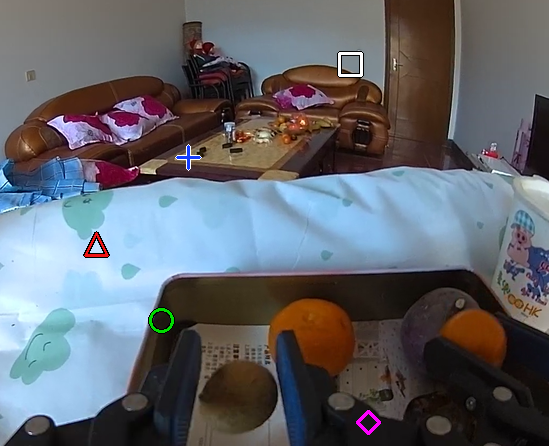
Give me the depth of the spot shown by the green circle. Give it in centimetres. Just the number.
16.2
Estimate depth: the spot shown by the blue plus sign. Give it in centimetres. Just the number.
157.8
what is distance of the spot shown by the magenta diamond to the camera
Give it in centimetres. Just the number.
6.7
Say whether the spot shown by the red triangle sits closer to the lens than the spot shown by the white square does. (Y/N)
Y
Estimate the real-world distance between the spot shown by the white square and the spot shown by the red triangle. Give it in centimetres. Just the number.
415.0
